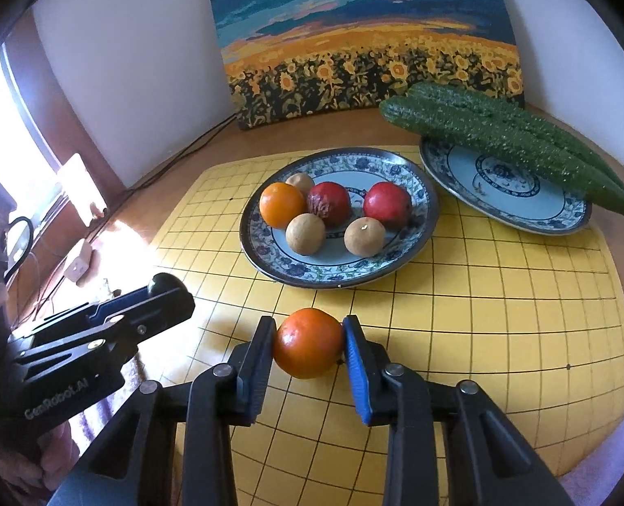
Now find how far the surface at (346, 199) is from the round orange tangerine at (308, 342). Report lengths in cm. 9.6 centimetres
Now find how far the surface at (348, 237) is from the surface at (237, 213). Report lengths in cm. 12.6 centimetres
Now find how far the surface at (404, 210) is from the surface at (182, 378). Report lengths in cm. 17.6 centimetres
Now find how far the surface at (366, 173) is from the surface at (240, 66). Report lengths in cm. 30.9 centimetres
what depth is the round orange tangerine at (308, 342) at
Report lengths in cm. 10.0 centimetres
